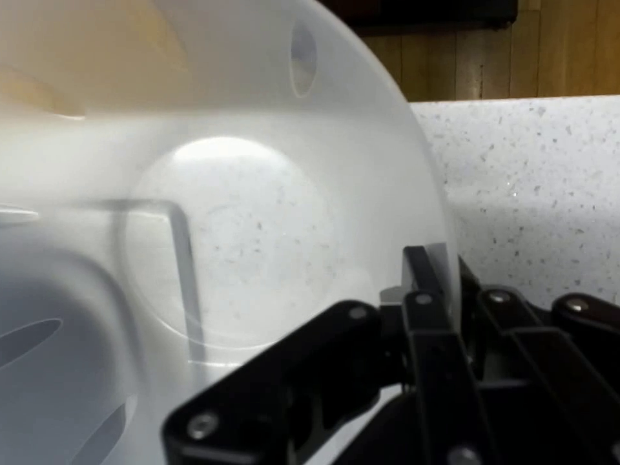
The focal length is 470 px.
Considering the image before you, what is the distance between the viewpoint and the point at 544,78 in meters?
0.96

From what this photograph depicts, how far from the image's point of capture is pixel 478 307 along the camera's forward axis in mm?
120

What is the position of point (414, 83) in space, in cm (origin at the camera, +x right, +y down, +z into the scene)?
(22.8, -32.5, 101.1)

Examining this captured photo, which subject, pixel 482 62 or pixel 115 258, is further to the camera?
pixel 482 62

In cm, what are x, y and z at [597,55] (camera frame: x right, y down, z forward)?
(59.9, -36.8, 93.5)

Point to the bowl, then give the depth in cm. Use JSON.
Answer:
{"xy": [233, 245], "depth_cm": 23.6}

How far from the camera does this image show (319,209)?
0.23m

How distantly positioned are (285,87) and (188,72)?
0.04 m

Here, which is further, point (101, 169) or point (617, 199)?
point (101, 169)

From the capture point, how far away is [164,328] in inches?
9.94

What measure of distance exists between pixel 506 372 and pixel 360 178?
118 mm

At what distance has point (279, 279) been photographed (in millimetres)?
234

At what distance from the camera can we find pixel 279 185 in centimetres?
22.7

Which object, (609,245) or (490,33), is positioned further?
(490,33)

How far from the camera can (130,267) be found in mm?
250

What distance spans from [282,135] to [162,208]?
72 millimetres

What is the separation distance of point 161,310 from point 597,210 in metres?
0.22

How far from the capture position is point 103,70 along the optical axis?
0.674 ft
